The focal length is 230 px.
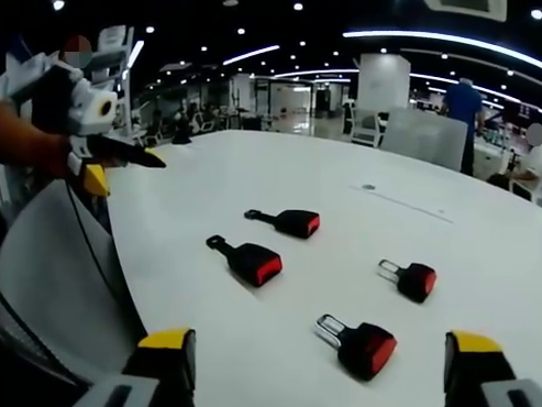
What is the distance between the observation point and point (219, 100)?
598.9 centimetres

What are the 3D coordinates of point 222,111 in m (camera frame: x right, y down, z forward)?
(-1.332, -2.422, 5.732)

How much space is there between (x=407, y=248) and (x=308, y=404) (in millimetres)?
309

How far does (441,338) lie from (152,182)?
35.04 inches

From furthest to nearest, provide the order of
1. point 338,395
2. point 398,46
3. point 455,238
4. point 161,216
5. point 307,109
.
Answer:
point 307,109
point 398,46
point 161,216
point 455,238
point 338,395

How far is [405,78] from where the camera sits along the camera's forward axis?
4183 millimetres

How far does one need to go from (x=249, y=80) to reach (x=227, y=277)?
271.26 inches

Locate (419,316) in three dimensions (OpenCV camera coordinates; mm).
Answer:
(180, 137, 218)

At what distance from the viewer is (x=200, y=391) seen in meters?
0.164

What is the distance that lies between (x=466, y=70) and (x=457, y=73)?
0.290m

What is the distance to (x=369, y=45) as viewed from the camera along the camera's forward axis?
13.900ft

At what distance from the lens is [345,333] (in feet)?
0.655

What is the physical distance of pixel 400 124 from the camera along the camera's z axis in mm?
1069

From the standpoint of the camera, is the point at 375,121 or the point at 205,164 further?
the point at 375,121

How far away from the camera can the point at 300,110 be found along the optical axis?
6.047 m

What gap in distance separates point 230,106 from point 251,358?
6548 mm

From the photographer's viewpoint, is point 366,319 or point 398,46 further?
point 398,46

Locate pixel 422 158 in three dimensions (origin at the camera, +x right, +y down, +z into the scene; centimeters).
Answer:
(74.9, -25.1, 98.1)

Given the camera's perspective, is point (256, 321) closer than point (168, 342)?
No

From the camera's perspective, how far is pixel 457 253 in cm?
31.9

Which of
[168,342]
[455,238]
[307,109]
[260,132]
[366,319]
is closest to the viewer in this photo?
[168,342]

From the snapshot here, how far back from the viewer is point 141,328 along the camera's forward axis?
9.52 inches

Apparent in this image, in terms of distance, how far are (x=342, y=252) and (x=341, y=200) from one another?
0.681 feet
